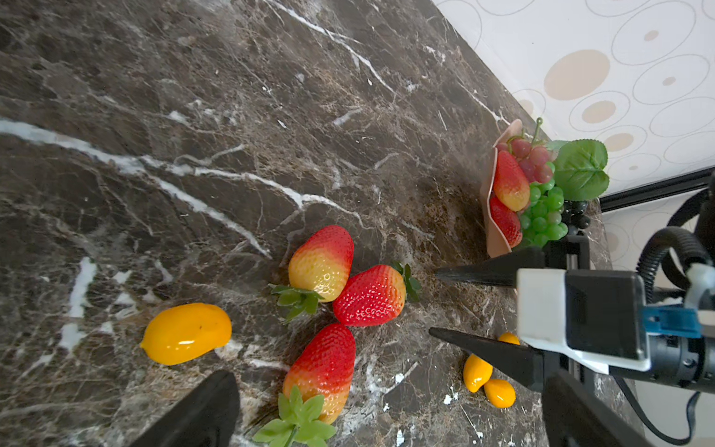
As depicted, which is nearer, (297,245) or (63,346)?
(63,346)

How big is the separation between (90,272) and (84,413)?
5.9cm

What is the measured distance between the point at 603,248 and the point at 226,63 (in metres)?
0.833

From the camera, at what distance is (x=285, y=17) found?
27.7 cm

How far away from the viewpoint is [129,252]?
180mm

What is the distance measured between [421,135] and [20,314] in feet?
1.075

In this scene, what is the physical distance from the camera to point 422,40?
408 mm

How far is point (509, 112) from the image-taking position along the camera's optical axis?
20.90 inches

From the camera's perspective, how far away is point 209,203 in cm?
20.8

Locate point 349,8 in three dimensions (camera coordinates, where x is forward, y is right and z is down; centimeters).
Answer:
(33.2, -0.7, -21.7)

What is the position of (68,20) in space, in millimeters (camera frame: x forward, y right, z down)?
(186, -157, -105)

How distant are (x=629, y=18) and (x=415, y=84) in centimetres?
37.6

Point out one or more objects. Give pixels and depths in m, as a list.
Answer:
- pink fruit bowl [490,220]: 0.311 m

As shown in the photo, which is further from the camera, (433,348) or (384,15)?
(384,15)

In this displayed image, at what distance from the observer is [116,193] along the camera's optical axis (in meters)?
0.182

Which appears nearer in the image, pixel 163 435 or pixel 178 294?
pixel 163 435

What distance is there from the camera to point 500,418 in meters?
0.328

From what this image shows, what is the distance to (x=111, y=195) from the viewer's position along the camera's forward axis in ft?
0.592
